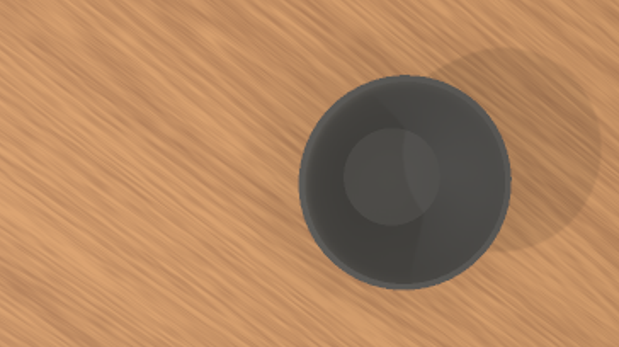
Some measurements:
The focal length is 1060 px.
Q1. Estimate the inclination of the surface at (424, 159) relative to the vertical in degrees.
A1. 89

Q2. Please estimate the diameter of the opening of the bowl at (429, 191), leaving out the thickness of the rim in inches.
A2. 3.0

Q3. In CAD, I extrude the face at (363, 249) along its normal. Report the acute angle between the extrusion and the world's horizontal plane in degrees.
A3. 27

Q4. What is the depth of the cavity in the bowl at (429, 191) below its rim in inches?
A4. 1.5

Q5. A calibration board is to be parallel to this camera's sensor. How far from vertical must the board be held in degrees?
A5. 85

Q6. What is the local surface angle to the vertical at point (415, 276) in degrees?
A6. 19

